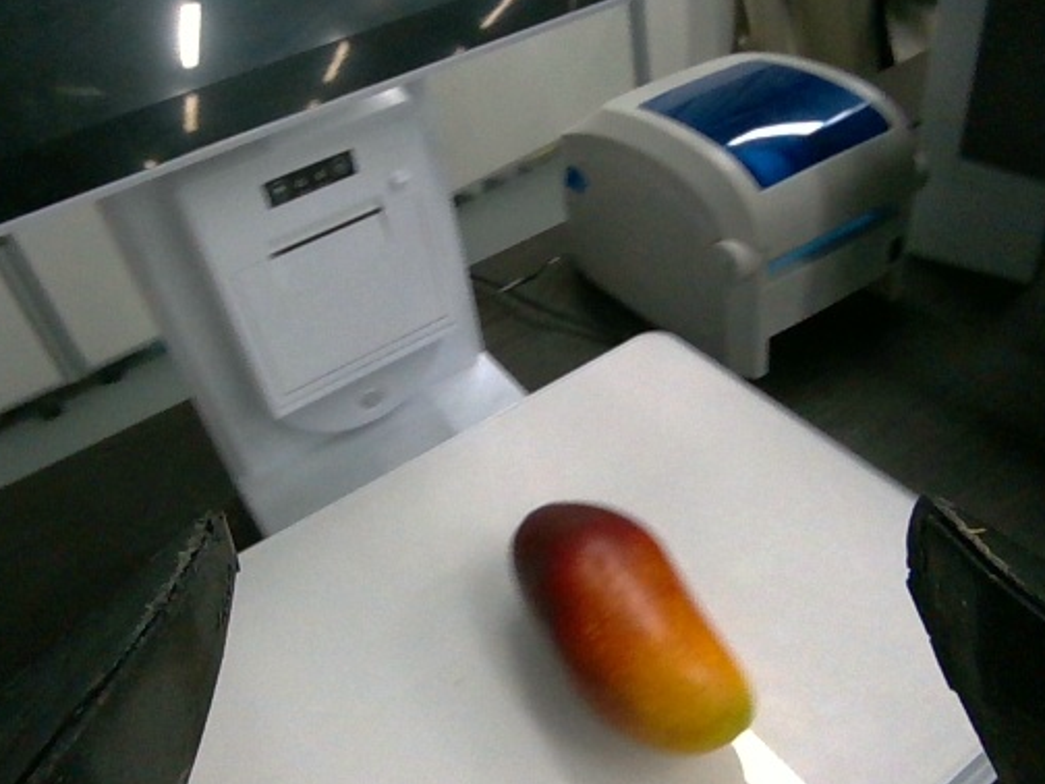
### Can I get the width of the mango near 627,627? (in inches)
2.2 in

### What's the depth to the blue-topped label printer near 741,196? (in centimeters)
53.4 cm

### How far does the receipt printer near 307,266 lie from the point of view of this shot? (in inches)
17.0 in

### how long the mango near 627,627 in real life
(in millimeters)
114 mm

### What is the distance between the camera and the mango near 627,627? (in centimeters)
31.1 cm

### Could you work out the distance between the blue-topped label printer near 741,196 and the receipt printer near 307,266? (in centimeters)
28.0 cm

